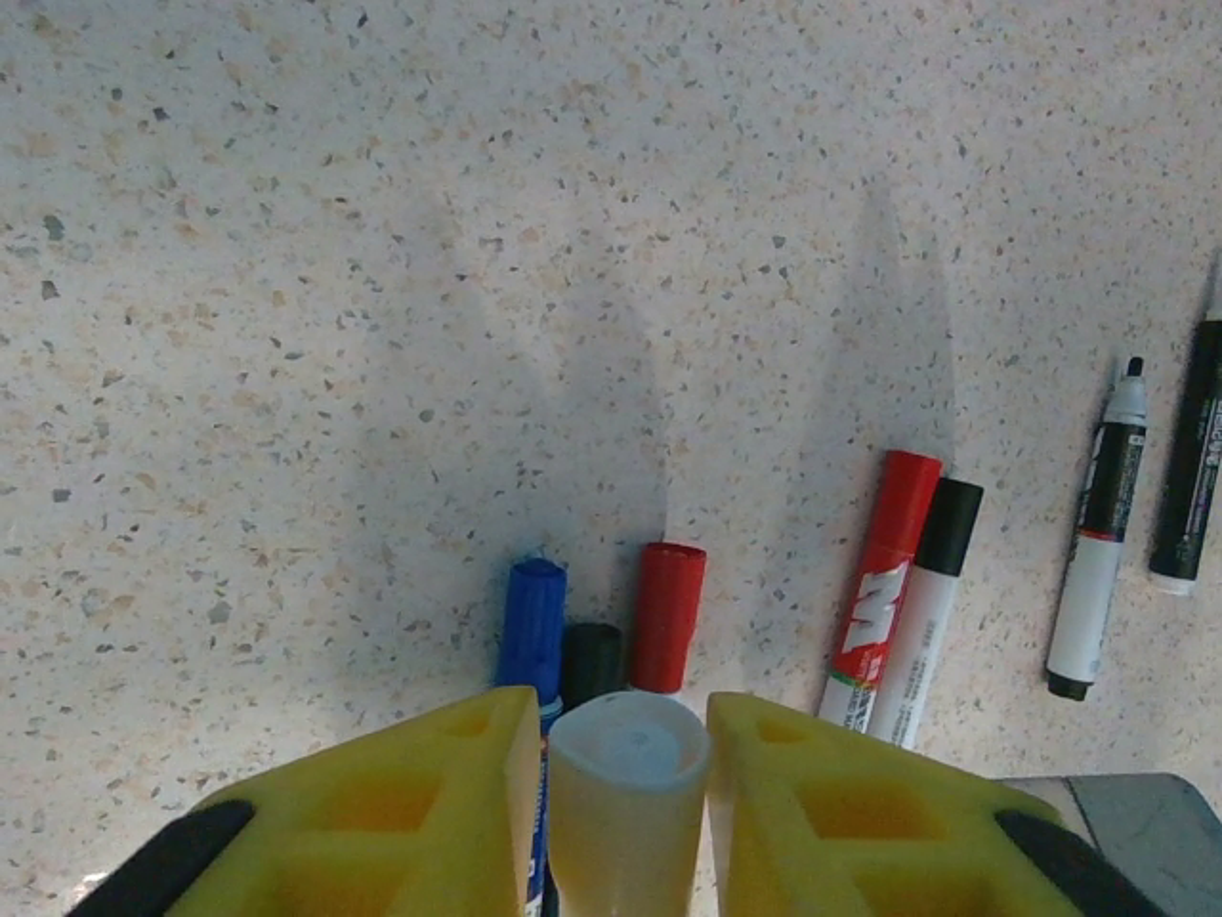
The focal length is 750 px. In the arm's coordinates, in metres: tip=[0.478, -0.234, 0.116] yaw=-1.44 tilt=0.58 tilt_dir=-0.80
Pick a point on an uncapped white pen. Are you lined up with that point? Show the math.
Uncapped white pen: at (1098, 554)
Going straight down, the gripper lands at: (621, 730)
Gap right in the picture ≈ 0.247 m
Gap up in the picture ≈ -0.030 m (measured in the arm's xy plane; from this camera angle, the point appears above the landing spot)
Picture right, in the arm's axes = (cos(yaw), sin(yaw)) = (cos(-1.44), sin(-1.44)) = (0.130, -0.991)
Picture up, in the arm's axes = (-sin(yaw), cos(yaw)) = (0.991, 0.130)
Move = gap right × picture right + gap up × picture up = 0.247 × (0.130, -0.991) + (-0.030) × (0.991, 0.130) = (0.002, -0.249) m
Target = tip + move = (0.478, -0.234) + (0.002, -0.249) = (0.480, -0.483) m
Distance to move = √(0.002² + (-0.249)²) = 0.249 m
Lined up (within 0.02 m)? 0.249 ≥ 0.02, so no
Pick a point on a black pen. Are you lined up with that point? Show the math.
Black pen: at (1194, 449)
Going straight down, the gripper lands at: (621, 730)
Gap right in the picture ≈ 0.302 m
Gap up in the picture ≈ 0.008 m
Picture right, in the arm's axes = (cos(yaw), sin(yaw)) = (cos(-1.44), sin(-1.44)) = (0.130, -0.991)
Picture up, in the arm's axes = (-sin(yaw), cos(yaw)) = (0.991, 0.130)
Move = gap right × picture right + gap up × picture up = 0.302 × (0.130, -0.991) + 0.008 × (0.991, 0.130) = (0.047, -0.298) m
Target = tip + move = (0.478, -0.234) + (0.047, -0.298) = (0.525, -0.532) m
Distance to move = √(0.047² + (-0.298)²) = 0.302 m
Lined up (within 0.02 m)? 0.302 ≥ 0.02, so no
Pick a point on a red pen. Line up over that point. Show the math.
Red pen: at (879, 583)
Going straight down, the gripper lands at: (621, 730)
Gap right in the picture ≈ 0.135 m
Gap up in the picture ≈ -0.024 m (measured in the arm's xy plane; from this camera angle, the point appears above the landing spot)
Picture right, in the arm's axes = (cos(yaw), sin(yaw)) = (cos(-1.44), sin(-1.44)) = (0.130, -0.991)
Picture up, in the arm's axes = (-sin(yaw), cos(yaw)) = (0.991, 0.130)
Move = gap right × picture right + gap up × picture up = 0.135 × (0.130, -0.991) + (-0.024) × (0.991, 0.130) = (-0.006, -0.137) m
Target = tip + move = (0.478, -0.234) + (-0.006, -0.137) = (0.472, -0.371) m
Distance to move = √((-0.006)² + (-0.137)²) = 0.137 m
Lined up already (within 0.02 m)? 0.137 ≥ 0.02, so no
